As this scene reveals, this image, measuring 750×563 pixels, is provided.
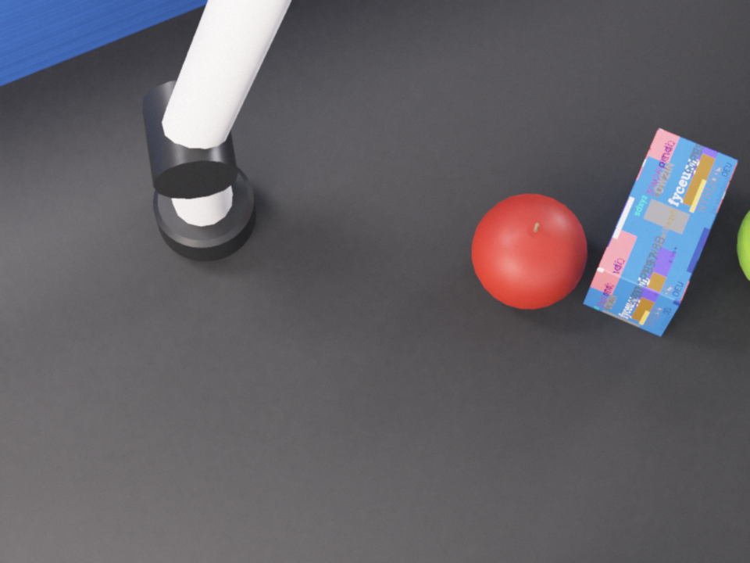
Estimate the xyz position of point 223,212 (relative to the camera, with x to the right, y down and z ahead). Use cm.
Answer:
(-11.2, -5.1, 106.9)

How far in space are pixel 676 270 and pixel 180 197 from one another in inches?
13.84

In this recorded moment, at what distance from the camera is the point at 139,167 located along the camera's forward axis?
1130 mm

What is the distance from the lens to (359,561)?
1.02 metres

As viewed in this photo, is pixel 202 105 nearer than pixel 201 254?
Yes

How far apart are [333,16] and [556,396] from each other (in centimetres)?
36.2

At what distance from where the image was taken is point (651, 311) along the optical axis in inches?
41.41

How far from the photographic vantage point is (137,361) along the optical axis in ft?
3.52

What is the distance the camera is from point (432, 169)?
3.717ft

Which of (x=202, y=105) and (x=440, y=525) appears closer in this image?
(x=202, y=105)

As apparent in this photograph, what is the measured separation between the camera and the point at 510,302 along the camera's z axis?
1.05 meters

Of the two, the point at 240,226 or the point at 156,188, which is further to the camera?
the point at 240,226

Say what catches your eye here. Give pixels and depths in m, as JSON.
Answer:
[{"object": "box", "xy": [661, 232], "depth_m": 1.037}]

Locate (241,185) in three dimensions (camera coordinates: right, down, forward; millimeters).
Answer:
(-99, -71, 1087)

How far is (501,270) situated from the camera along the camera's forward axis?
3.395 feet

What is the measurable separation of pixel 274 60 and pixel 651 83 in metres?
0.30

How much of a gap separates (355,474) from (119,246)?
251mm

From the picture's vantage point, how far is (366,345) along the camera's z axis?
1079 millimetres
